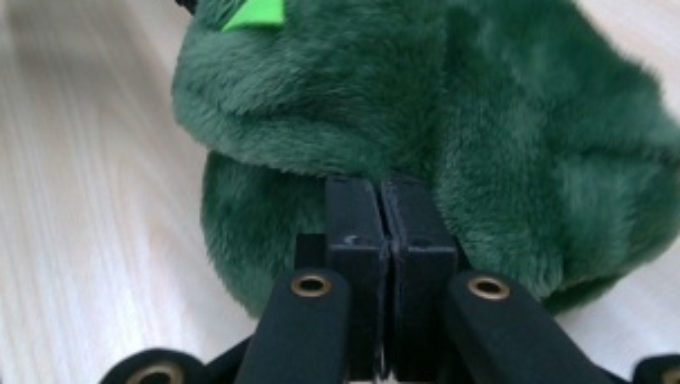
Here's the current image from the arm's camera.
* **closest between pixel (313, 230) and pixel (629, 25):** pixel (313, 230)
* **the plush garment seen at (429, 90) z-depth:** 98 millimetres
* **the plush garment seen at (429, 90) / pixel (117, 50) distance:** 222 millimetres
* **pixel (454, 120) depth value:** 131 millimetres
